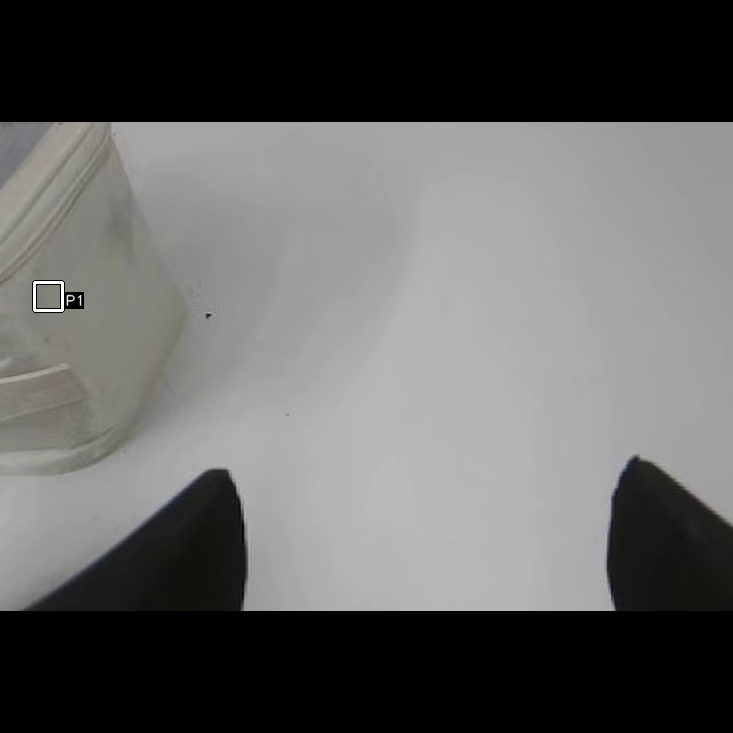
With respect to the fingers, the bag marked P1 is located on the left.
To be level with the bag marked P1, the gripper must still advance 0.187 m.
